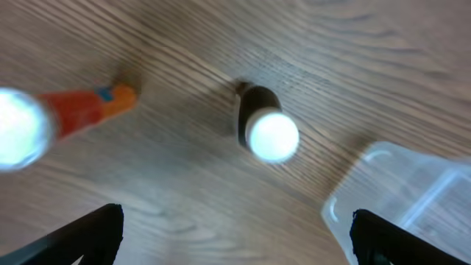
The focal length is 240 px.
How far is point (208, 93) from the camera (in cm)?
23.5
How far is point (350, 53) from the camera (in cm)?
23.7
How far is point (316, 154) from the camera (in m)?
0.260
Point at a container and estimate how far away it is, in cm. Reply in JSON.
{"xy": [409, 185], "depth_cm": 27.9}
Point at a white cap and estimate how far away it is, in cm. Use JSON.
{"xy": [272, 132], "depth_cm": 13.3}
